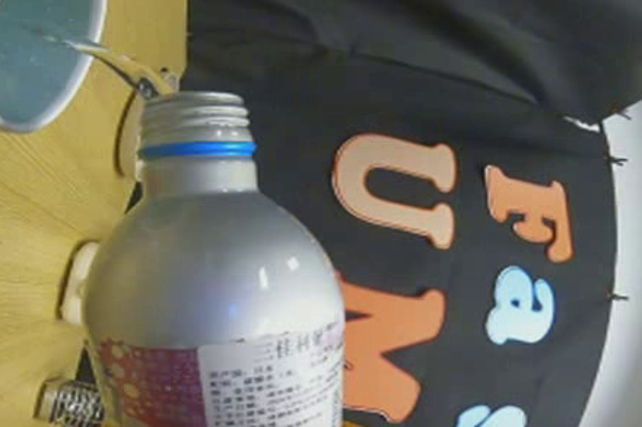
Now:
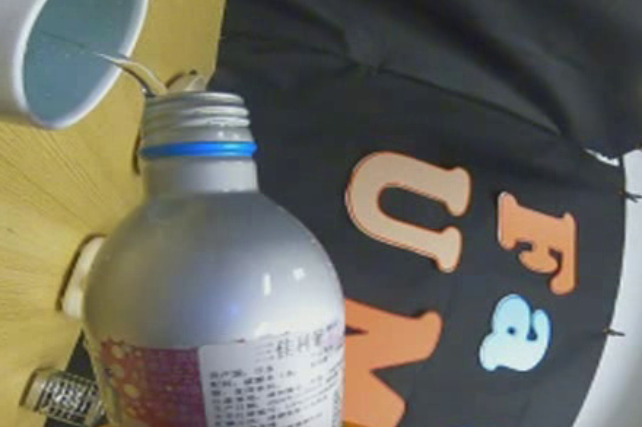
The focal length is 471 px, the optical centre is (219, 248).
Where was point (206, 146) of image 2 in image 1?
moved
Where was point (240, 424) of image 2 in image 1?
moved
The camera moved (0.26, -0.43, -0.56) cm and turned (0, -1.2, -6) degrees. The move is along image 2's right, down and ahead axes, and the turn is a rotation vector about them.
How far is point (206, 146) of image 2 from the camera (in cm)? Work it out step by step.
Same point in image 1: it moved, so can't triangulate
Depth by eye: about 10.0 cm
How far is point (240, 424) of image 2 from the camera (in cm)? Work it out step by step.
Same point in image 1: it moved, so can't triangulate
Depth by eye: about 9.6 cm
